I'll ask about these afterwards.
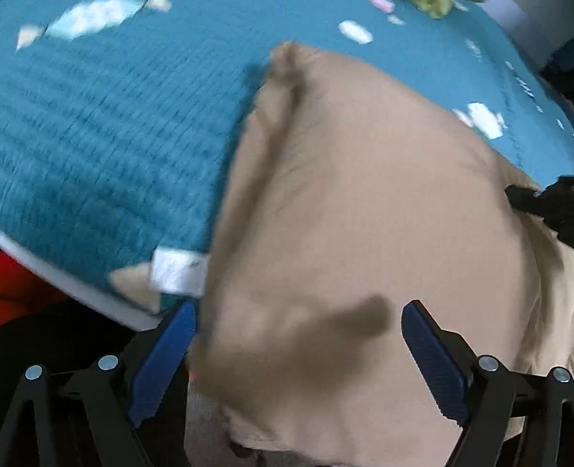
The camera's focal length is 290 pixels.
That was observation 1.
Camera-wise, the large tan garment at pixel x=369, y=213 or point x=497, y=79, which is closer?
The large tan garment at pixel x=369, y=213 is closer.
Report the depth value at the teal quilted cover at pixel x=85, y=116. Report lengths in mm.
I'd say 155 mm.
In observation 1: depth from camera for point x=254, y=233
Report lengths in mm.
That's 129 mm.
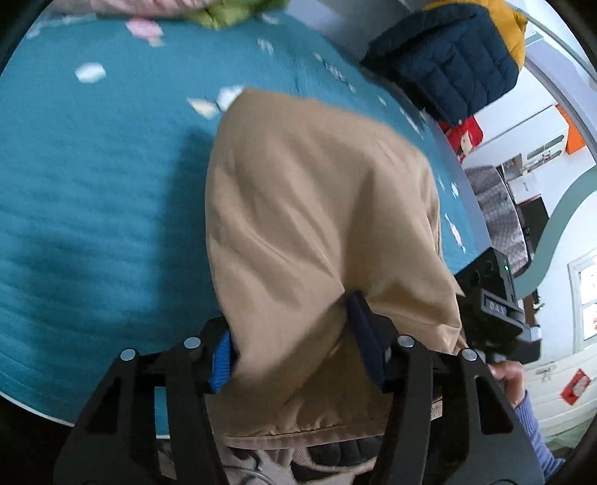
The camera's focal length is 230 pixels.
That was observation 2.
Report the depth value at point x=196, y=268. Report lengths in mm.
Maybe 165 mm.
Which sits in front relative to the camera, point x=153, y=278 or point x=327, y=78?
I'd say point x=153, y=278.
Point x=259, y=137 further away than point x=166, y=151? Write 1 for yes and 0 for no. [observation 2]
0
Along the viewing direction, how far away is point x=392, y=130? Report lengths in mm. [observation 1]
The depth is 150 mm.
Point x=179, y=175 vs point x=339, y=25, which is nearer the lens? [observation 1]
Point x=179, y=175, it seems.
